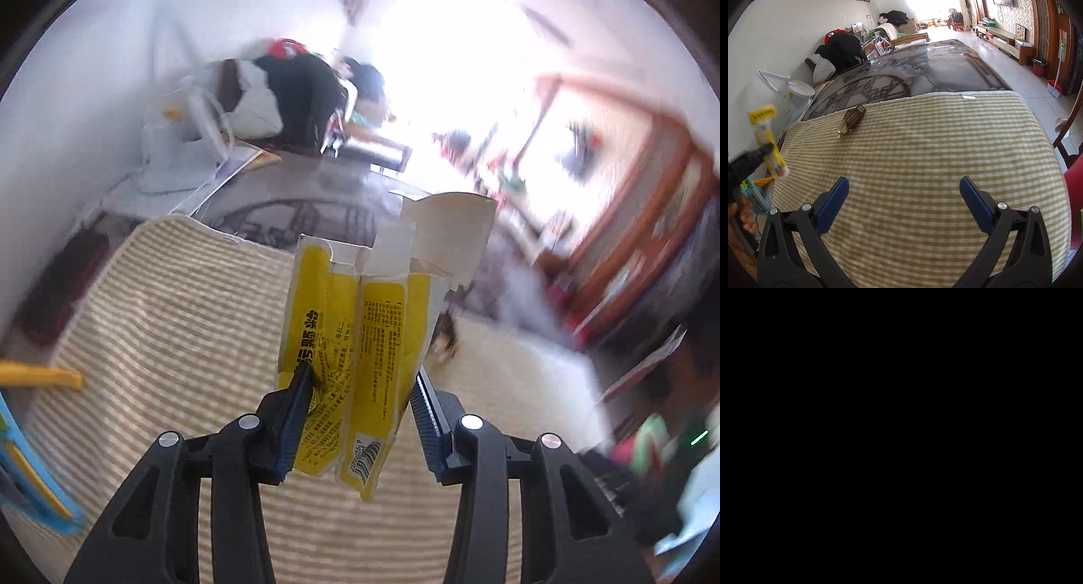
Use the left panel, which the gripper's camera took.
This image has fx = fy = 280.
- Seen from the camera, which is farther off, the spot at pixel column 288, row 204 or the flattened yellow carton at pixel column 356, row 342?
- the spot at pixel column 288, row 204
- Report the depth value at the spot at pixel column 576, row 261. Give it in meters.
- 2.061 m
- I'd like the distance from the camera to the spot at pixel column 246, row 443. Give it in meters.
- 0.065 m
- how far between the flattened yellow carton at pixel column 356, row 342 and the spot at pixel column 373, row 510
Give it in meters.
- 0.186 m
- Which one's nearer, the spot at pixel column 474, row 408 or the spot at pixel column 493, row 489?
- the spot at pixel column 493, row 489
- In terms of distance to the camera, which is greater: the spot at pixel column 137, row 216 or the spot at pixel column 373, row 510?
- the spot at pixel column 137, row 216
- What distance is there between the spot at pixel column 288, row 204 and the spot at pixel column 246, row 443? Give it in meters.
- 0.446 m
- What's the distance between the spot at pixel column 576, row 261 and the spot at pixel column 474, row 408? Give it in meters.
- 2.688 m
